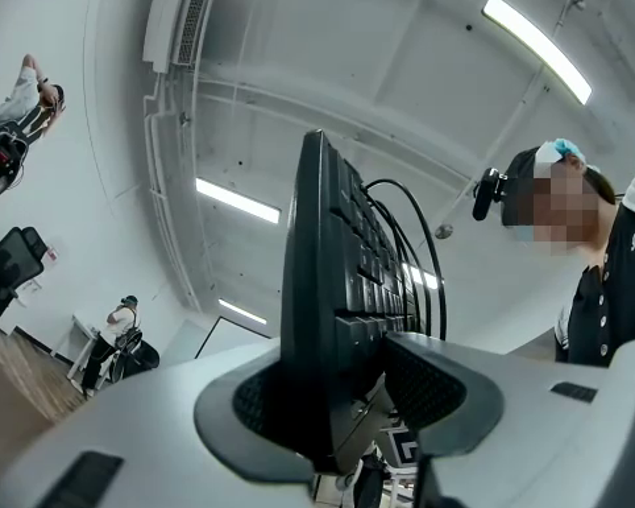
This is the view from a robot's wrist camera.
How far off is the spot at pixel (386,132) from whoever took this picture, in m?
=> The depth is 1.87 meters.
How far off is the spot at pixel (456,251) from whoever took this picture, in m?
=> The depth is 2.66 meters.
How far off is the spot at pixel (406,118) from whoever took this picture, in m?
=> The depth is 1.72 meters.
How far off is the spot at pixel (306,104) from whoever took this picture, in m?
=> The depth is 1.83 meters.
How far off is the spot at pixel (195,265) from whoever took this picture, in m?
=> The depth is 4.44 meters.
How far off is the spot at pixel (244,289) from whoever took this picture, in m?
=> The depth is 5.48 meters.
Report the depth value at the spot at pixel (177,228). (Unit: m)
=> About 3.47 meters from the camera.
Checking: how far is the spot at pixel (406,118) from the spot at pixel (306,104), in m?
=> About 1.10 meters apart.
